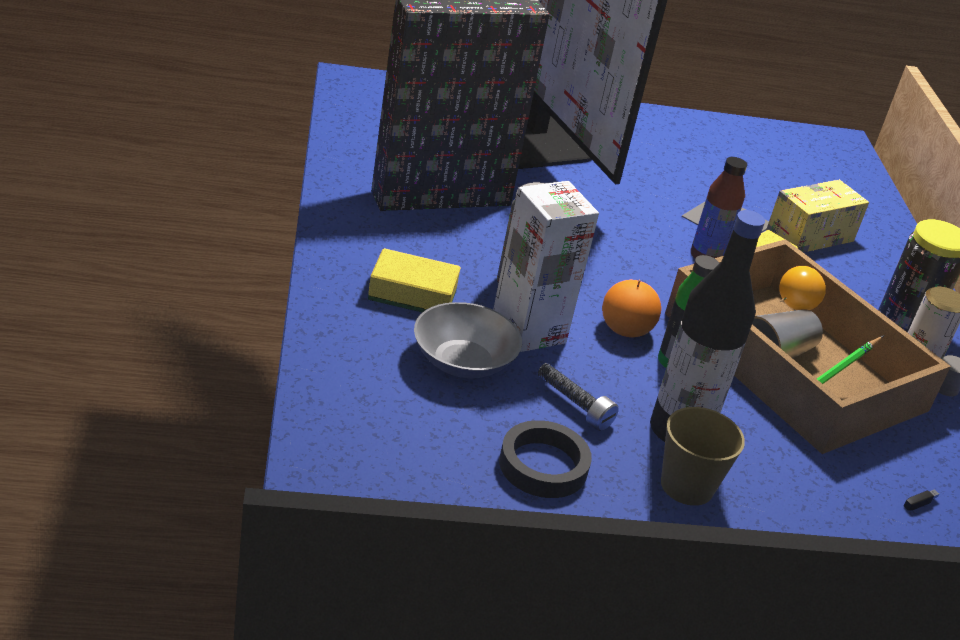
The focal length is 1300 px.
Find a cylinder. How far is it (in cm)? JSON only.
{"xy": [951, 377], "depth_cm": 168.3}
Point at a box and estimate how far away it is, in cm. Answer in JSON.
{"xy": [456, 102], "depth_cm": 176.8}
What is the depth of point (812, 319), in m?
1.676
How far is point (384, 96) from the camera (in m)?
1.780
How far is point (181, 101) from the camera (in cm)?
379.9
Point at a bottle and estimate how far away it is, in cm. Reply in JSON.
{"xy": [712, 330], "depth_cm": 142.8}
